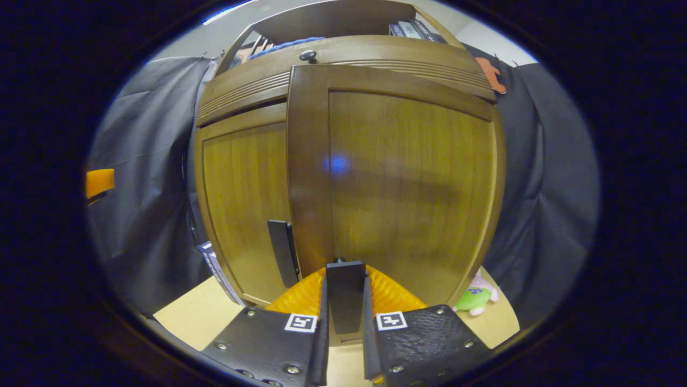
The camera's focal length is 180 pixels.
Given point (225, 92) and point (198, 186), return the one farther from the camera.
Farther: point (198, 186)
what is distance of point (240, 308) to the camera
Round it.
37 centimetres or so.
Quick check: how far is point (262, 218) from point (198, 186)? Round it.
Somewhere around 17 centimetres.
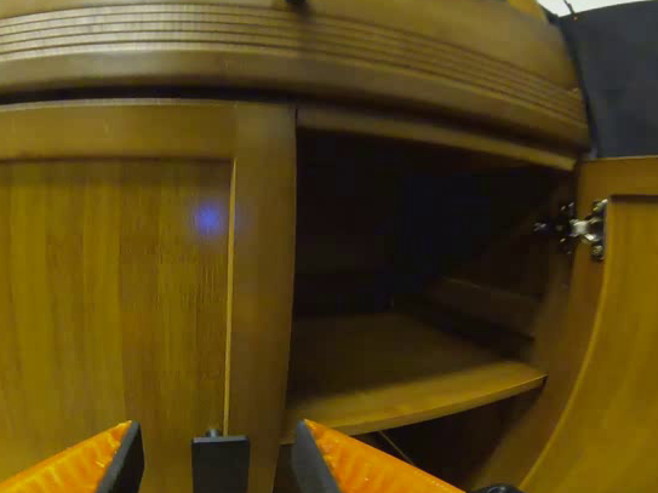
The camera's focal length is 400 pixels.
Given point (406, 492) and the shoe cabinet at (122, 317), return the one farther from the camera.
Farther: the shoe cabinet at (122, 317)
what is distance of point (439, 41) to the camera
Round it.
21 centimetres or so.
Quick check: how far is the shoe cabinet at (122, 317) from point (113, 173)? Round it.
Somewhere around 8 centimetres.
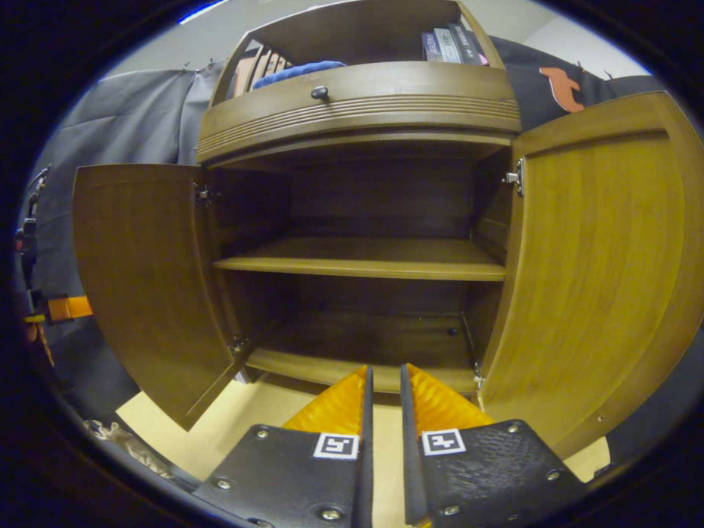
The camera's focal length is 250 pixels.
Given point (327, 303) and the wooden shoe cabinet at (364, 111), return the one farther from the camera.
Farther: point (327, 303)
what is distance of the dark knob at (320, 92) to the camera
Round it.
26 centimetres or so.
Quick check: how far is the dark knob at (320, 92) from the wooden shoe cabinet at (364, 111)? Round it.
Somewhere around 8 centimetres.
